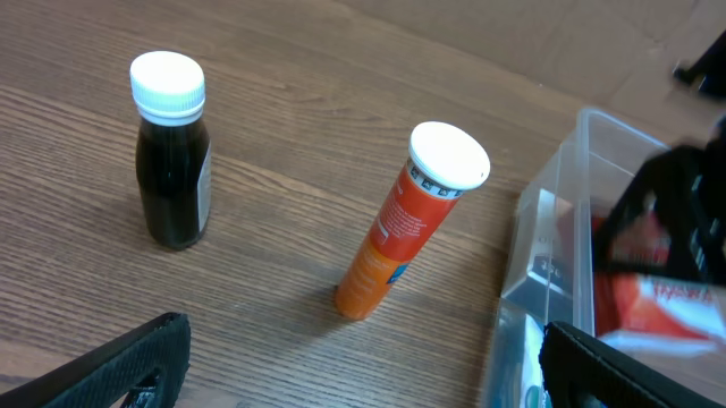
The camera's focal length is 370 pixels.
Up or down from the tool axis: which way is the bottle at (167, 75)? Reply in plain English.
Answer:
In gripper coordinates, the vertical direction toward the bottle at (167, 75) is up.
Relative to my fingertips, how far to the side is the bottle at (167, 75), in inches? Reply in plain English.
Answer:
For the fingers to line up with the bottle at (167, 75), the hand should shift 3.3 in to the left.
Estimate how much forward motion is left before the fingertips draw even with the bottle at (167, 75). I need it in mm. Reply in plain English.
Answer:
The approach depth from the fingertips to the bottle at (167, 75) is about 96 mm.
